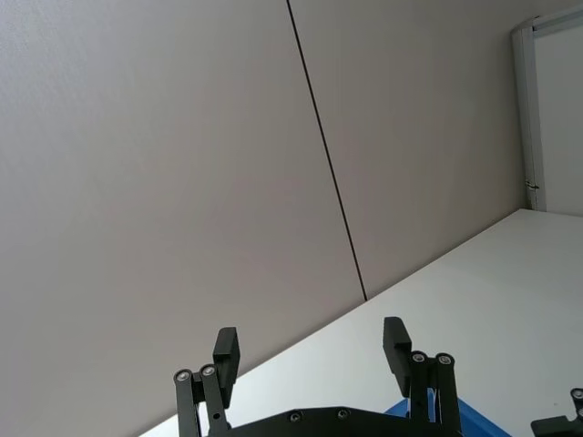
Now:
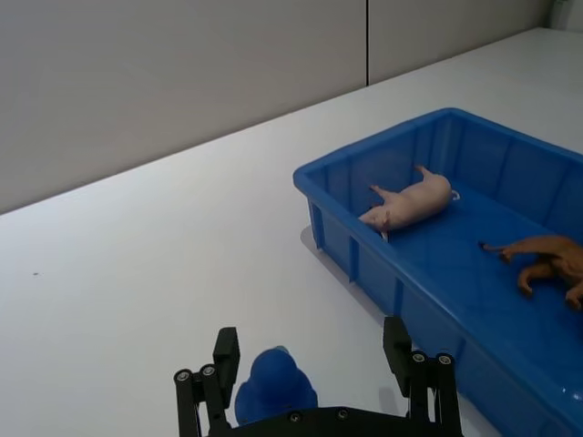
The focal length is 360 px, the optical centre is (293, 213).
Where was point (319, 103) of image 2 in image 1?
[321, 325]
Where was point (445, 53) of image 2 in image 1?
[438, 250]
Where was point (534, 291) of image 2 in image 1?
out of view
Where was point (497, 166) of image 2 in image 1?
out of view
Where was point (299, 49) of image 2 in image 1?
[294, 287]
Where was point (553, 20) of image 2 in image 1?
[534, 202]
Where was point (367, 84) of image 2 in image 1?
[366, 298]
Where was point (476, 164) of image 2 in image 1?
out of view
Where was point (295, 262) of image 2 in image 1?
out of view
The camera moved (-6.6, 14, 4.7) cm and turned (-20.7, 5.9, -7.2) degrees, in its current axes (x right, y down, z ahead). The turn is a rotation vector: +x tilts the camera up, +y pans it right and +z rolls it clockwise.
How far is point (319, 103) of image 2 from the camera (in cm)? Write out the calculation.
Same point in image 1: (321, 325)
Lens distortion: small
Corrected for the turn = (321, 325) rotated by (20.7, -5.9, 7.2) degrees = (278, 192)
Disparity in y = 192 - 103 = 89 px
Pixels from centre = 192 - 213 = -21 px
Depth = (focal length * move down - pixels from centre * move ahead) / disparity = (360 * 14 - (-21) * 4.7) / 89 = (5040 - (-98.7)) / 89 = 5138.7 / 89 = 57.7 cm
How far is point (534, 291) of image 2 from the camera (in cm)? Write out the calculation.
Same point in image 1: out of view, so can't triangulate
Depth by eye ≈ 24.8 cm
